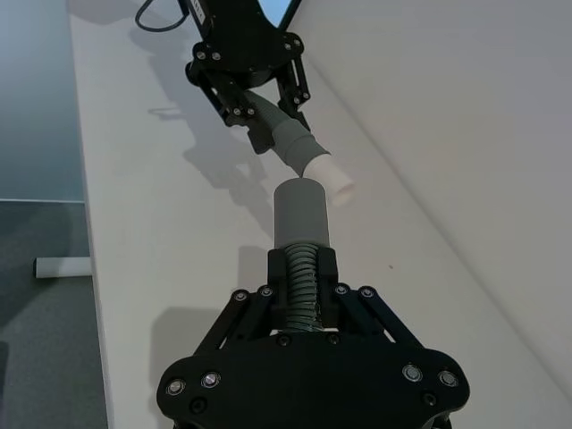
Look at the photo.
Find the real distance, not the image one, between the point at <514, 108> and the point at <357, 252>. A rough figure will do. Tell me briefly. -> Estimated: 11 in.
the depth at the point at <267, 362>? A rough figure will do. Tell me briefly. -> The point at <267, 362> sits about 4 in away.
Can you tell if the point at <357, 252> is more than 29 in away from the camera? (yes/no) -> No.
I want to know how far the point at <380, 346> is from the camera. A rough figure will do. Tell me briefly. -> Approximately 4 in.
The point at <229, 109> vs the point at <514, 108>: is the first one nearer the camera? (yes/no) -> Yes.
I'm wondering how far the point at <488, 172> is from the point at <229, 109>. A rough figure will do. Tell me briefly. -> Around 16 in.
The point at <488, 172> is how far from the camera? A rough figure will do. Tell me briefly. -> 19 in, roughly.
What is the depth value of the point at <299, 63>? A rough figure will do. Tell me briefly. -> Depth: 10 in.
